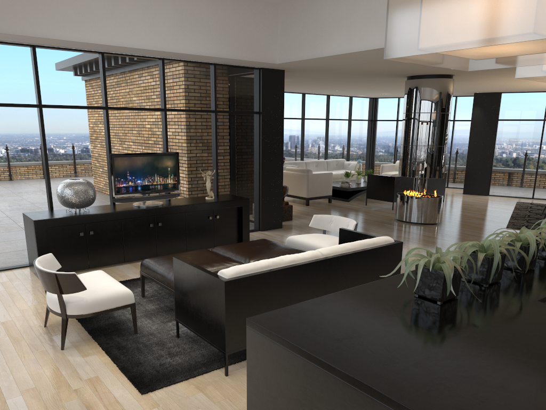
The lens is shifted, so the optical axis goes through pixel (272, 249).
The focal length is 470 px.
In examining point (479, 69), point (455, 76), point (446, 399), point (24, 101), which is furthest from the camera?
point (455, 76)

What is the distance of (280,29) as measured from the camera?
23.1 ft

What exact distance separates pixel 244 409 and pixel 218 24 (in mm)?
5363

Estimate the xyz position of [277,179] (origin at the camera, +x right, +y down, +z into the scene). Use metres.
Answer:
(0.08, -1.26, 8.37)

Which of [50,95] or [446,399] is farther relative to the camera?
[50,95]

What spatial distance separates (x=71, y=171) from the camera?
6.30m

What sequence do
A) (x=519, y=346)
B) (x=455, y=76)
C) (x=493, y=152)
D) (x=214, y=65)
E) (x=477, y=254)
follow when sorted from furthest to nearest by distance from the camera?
(x=493, y=152) → (x=455, y=76) → (x=214, y=65) → (x=477, y=254) → (x=519, y=346)

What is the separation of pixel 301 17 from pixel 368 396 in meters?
6.42

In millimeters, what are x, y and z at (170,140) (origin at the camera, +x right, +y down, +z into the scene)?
(-1544, -1645, 7079)

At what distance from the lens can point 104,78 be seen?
6271 mm

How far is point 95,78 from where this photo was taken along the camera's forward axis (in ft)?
20.5

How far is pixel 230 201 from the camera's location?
7028 mm

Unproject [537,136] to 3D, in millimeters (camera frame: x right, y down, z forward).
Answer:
(6890, -2943, 12250)

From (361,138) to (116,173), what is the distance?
10745 mm

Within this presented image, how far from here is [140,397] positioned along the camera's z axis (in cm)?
324

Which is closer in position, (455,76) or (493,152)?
(455,76)

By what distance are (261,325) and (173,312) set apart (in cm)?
302

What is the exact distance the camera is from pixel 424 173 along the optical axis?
8.86 meters

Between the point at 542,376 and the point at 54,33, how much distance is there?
5.77m

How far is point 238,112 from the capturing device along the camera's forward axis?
764cm

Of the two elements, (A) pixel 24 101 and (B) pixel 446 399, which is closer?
(B) pixel 446 399

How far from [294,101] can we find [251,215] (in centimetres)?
627

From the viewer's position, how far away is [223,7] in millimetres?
6468
